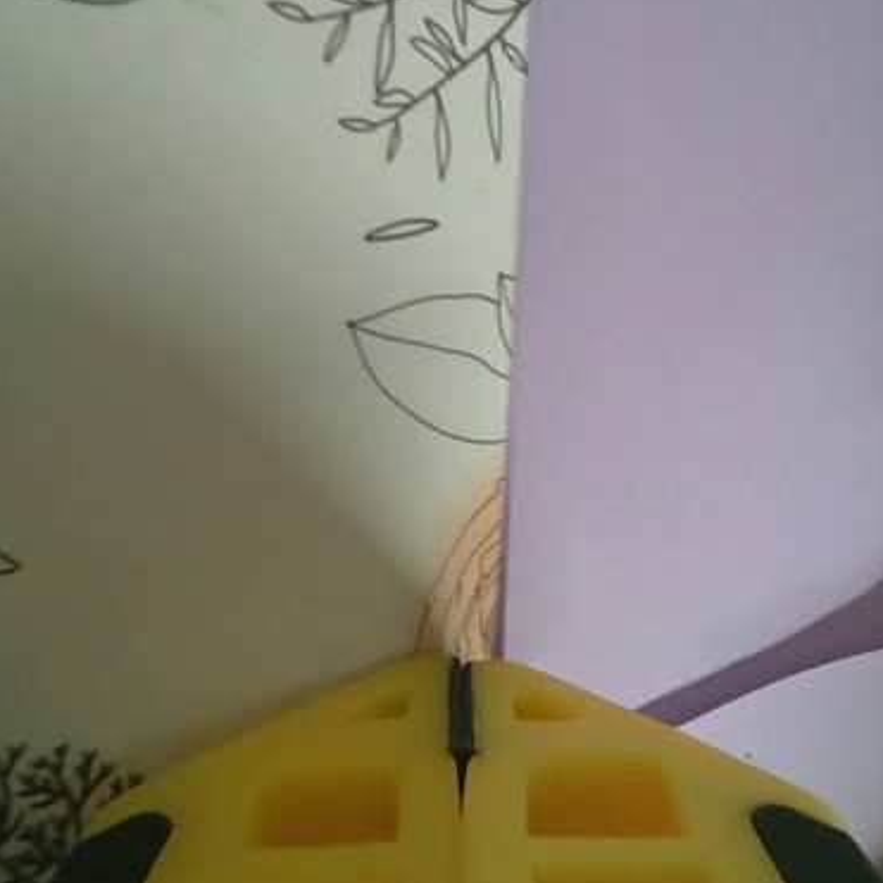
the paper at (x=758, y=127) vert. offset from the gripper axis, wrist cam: 1.9 inches up
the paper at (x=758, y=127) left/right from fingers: 1.4 inches to the right
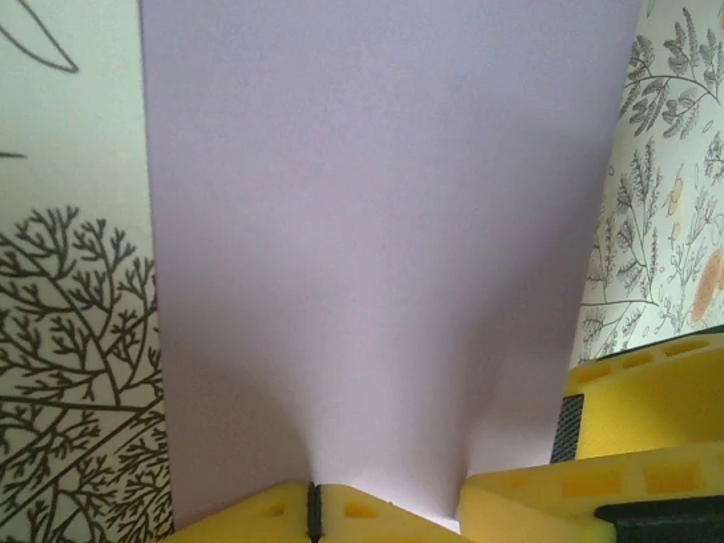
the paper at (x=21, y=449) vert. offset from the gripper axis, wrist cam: 1.3 inches up
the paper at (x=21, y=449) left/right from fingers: 1.3 inches to the left
